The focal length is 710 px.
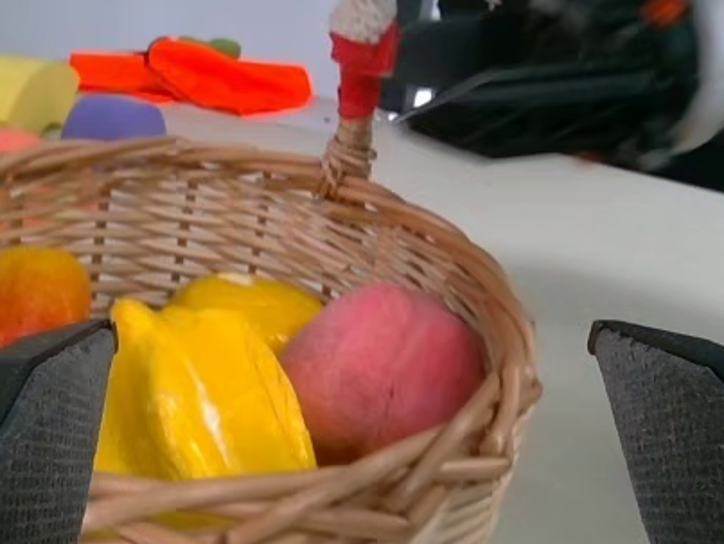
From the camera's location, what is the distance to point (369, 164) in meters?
0.274

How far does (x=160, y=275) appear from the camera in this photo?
0.296 meters

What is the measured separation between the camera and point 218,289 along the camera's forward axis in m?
0.273

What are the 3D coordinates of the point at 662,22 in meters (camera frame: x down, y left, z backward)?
(-0.077, -0.092, -0.231)

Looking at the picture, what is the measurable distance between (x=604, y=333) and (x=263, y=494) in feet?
0.209

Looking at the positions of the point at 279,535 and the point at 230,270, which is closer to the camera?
the point at 279,535

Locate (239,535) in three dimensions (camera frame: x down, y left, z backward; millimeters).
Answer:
(47, 22, -123)

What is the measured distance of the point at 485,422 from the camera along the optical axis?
16.4 cm

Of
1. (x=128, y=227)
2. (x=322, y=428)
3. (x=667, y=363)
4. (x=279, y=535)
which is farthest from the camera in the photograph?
(x=128, y=227)

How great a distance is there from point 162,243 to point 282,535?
18.7 cm

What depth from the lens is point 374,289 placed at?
23.4 centimetres

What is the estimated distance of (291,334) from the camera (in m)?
0.263

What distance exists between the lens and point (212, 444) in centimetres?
16.2

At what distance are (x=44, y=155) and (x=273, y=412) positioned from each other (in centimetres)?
13.7

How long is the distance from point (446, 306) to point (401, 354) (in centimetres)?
3.4

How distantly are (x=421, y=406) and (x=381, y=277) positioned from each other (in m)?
0.080

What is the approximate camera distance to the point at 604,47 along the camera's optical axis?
236 mm

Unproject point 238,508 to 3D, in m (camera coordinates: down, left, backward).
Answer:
(0.042, 0.022, -0.123)

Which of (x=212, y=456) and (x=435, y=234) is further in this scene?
(x=435, y=234)

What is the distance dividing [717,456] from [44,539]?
0.071 metres

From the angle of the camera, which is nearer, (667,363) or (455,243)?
(667,363)

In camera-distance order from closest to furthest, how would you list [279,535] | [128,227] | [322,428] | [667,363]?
[667,363], [279,535], [322,428], [128,227]

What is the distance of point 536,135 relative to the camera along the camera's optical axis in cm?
22.7
